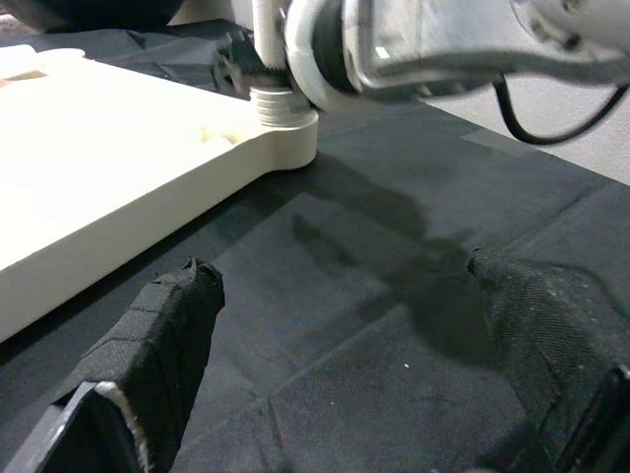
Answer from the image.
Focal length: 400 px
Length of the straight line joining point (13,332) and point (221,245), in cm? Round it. about 11cm
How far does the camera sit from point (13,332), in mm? about 190mm
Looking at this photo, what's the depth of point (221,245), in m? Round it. about 0.24m
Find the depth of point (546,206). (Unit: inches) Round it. about 11in
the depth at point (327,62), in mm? about 185mm
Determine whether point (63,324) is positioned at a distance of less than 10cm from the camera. no
